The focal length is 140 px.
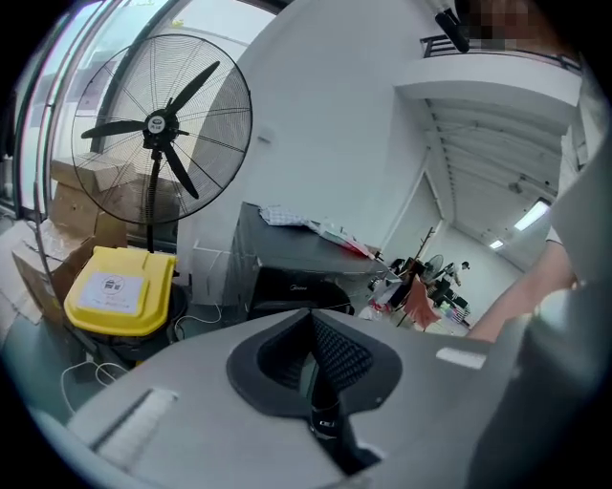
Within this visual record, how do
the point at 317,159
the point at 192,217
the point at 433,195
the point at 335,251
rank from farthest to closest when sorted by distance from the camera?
the point at 433,195
the point at 317,159
the point at 192,217
the point at 335,251

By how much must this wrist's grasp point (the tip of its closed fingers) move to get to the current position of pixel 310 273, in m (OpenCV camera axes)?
(-0.001, 0.023, 0.217)

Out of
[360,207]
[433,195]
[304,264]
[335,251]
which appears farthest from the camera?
[433,195]

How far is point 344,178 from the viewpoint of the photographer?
1.131 m

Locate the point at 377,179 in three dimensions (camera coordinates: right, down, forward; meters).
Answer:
(0.696, -0.616, 1.301)

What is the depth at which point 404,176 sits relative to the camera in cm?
149.0

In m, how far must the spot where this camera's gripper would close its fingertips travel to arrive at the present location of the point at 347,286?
0.361

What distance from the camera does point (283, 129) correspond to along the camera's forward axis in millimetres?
762

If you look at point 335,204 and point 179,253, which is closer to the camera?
point 179,253

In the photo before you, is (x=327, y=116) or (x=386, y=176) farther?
(x=386, y=176)

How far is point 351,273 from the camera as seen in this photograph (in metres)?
0.414

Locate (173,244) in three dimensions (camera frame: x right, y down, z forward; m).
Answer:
(-1.223, 0.032, 1.045)

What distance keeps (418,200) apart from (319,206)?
229.7 centimetres

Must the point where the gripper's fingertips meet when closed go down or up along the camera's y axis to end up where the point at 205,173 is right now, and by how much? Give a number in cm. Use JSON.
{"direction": "up", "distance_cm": 34.6}

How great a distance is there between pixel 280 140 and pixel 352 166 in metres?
0.627

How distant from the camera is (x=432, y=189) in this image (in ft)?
7.639

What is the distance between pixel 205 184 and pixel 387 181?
162.6 centimetres

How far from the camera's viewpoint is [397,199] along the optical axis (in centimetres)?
163.8

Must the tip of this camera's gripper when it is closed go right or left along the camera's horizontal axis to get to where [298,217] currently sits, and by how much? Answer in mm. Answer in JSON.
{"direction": "left", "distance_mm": 41}

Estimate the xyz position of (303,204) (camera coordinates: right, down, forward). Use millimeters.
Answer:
(-29, -274, 1088)

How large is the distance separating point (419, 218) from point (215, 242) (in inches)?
138.31

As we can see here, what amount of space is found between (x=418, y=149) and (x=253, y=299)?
229.7cm

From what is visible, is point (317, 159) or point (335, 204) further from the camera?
point (335, 204)

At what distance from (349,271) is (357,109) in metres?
1.223

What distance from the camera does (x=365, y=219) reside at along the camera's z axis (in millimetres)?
1513

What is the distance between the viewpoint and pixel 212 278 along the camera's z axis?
2.650 ft

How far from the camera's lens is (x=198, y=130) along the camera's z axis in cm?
42.0
